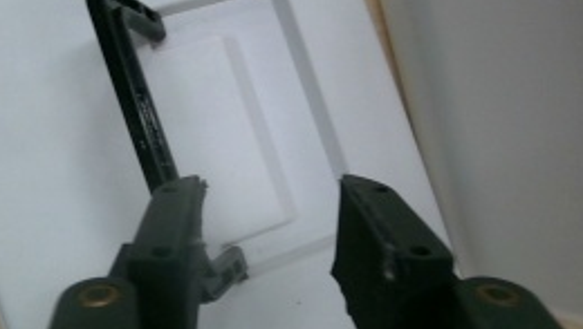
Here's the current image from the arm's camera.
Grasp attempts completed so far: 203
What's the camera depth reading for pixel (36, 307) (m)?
about 0.160 metres
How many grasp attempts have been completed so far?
203 grasp attempts
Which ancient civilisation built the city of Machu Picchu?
The Inca civilisation
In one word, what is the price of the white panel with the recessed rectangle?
The price cannot be determined from the photo.
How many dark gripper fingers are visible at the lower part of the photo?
There are two dark gripper fingers visible.
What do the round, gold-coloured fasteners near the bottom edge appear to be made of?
Metal, possibly brass
